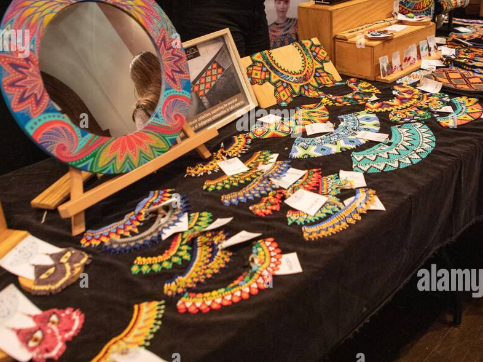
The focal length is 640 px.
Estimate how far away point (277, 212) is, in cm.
128.8
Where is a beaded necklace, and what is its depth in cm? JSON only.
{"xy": [241, 284], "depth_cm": 110.3}
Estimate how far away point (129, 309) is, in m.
1.064
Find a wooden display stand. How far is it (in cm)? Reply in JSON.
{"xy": [80, 176], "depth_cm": 127.0}
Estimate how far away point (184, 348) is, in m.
0.987
